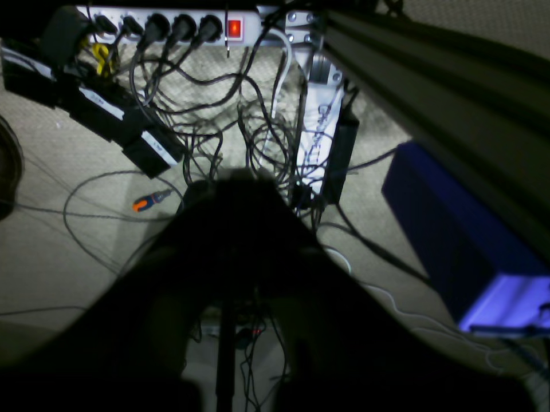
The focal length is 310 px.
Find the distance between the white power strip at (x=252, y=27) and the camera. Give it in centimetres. Approximately 47.4 centimetres.
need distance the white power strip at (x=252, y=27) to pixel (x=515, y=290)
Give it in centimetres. Somewhere around 47.7 centimetres.
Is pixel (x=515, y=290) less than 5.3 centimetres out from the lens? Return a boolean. False
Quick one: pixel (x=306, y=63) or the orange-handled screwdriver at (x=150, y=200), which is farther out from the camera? The orange-handled screwdriver at (x=150, y=200) is further.
